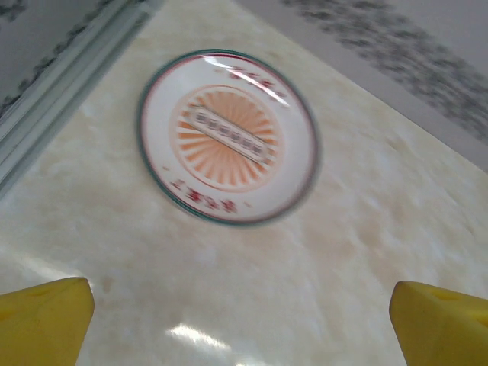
Which is nearer the gripper: the round white plate near (227, 136), or the metal frame rail near (61, 91)?
[1] the round white plate [2] the metal frame rail
[1]
